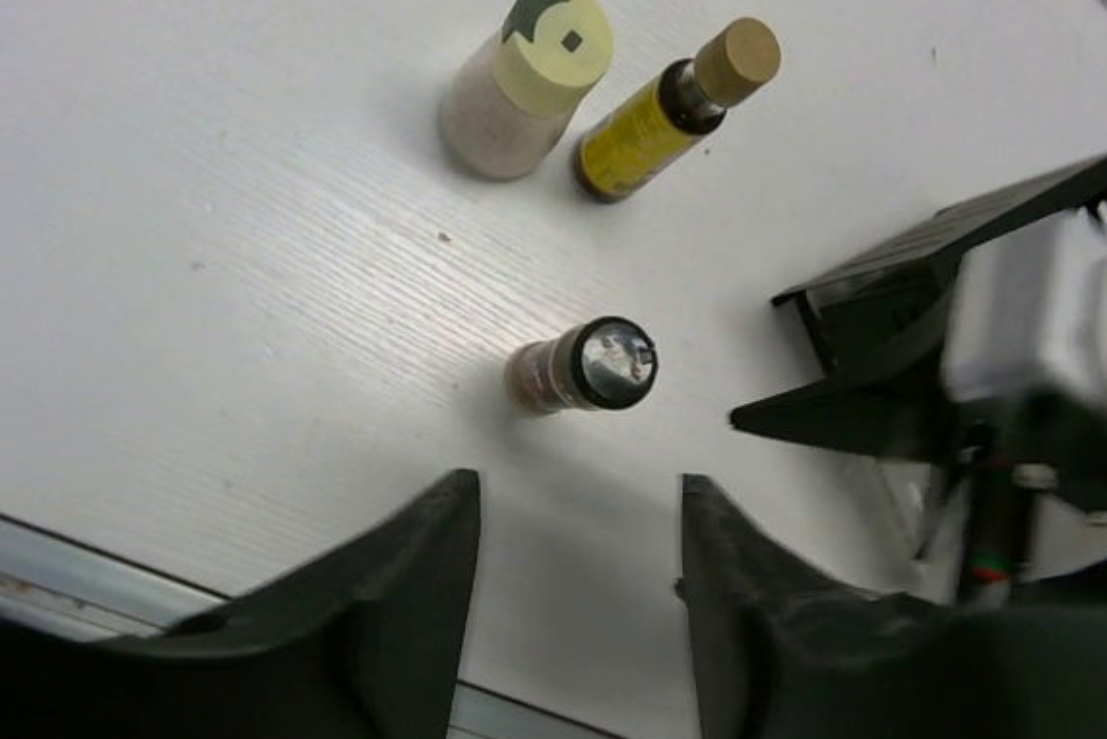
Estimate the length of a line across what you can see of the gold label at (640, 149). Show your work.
Real span ≈ 3.8 cm
Opposite edges: (611, 112), (657, 172)
Span in pixels = √((657 − 611)² + (172 − 112)²) = 76 px
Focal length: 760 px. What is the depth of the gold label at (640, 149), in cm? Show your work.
Distance from the camera = focal length × real span ÷ span in pixels = 760 × 3.8 ÷ 76 = 38.0 cm
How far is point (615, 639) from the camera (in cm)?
44.0
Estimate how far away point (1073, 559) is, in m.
0.20
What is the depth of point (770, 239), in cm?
49.8
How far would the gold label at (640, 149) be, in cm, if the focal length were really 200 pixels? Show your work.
Distance from the camera = focal length × real span ÷ span in pixels = 200 × 3.8 ÷ 76 = 10.0 cm
